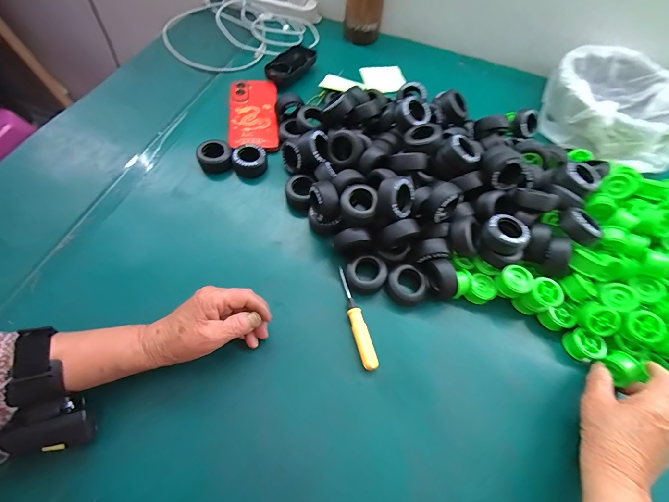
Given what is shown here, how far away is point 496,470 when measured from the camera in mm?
299

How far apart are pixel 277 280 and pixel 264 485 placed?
208mm

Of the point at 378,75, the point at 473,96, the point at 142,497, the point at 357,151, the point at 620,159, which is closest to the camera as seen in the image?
the point at 142,497

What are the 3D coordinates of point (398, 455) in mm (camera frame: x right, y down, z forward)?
(64, 204, 310)

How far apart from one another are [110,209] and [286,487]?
1.286 feet

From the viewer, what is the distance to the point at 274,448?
0.307 metres

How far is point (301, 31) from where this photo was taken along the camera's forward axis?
0.651 m

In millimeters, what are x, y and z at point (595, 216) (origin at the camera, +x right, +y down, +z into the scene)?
(332, -44, 394)

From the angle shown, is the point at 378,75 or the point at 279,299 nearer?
the point at 279,299

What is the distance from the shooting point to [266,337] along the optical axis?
1.112 ft

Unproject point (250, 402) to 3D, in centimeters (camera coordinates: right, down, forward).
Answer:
(-8.6, 15.4, 31.7)

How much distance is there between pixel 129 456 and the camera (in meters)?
0.288

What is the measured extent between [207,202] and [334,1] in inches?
20.89

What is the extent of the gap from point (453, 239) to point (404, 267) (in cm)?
6.5

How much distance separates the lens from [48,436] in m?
0.266

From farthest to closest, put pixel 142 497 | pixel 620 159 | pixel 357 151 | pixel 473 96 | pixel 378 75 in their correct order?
pixel 473 96, pixel 378 75, pixel 620 159, pixel 357 151, pixel 142 497

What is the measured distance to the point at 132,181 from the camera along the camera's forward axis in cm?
43.3

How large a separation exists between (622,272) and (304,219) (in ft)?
1.313

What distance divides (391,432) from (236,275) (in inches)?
9.84

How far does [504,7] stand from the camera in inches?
26.79

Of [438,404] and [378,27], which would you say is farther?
[378,27]

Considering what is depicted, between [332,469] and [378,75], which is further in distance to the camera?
[378,75]

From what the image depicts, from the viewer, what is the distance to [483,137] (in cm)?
44.6
